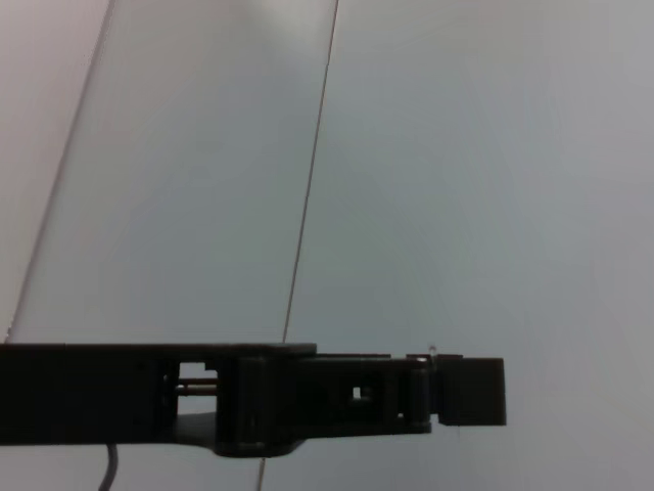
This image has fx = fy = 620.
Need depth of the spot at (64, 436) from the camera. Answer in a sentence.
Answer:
That's 5.5 inches.
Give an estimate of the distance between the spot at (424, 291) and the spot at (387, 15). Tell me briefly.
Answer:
Roughly 12.5 inches.
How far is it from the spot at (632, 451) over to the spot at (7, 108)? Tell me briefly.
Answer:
Roughly 30.0 inches.
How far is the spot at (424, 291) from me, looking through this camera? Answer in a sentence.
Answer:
Its depth is about 21.5 inches.
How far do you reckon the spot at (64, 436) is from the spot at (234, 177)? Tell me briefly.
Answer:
Close to 22.5 inches.
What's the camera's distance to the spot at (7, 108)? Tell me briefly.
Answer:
Maybe 30.3 inches.
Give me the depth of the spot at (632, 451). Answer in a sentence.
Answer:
That's 17.2 inches.
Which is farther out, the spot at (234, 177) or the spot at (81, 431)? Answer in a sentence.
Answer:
The spot at (234, 177) is further.
